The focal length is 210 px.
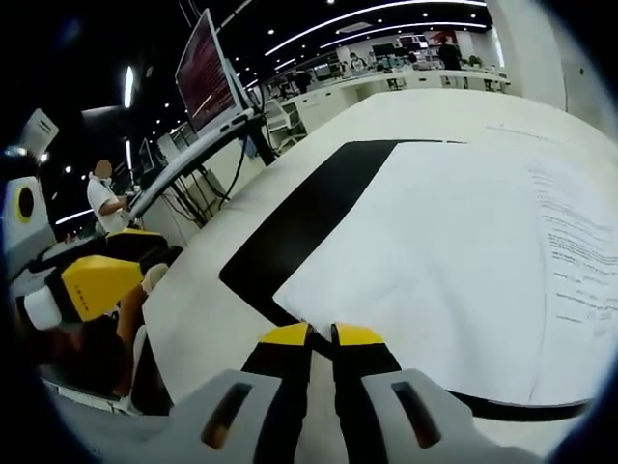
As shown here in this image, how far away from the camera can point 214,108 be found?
320 millimetres

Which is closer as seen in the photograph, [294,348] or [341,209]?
[294,348]

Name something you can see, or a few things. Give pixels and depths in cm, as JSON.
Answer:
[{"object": "page", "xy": [435, 250], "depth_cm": 13.0}]

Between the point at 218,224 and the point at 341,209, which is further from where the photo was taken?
the point at 218,224

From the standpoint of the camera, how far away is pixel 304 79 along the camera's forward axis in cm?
350.0

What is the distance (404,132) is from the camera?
30.9 cm

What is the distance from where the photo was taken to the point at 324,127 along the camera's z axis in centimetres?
52.3

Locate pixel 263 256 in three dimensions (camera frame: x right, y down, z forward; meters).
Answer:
(-0.056, 0.020, 0.207)

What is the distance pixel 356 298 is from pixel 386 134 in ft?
1.04

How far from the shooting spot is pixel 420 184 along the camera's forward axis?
0.19m

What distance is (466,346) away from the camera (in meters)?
0.08

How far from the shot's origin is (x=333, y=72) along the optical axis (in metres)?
4.13

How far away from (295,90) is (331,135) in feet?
14.43

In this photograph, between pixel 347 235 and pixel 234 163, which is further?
pixel 234 163

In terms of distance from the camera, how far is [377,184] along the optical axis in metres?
0.22

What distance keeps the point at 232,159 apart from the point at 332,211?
1.80 metres

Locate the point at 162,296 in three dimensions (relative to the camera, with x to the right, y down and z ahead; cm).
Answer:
(-23.4, 9.0, 23.6)

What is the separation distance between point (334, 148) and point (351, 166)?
0.349ft
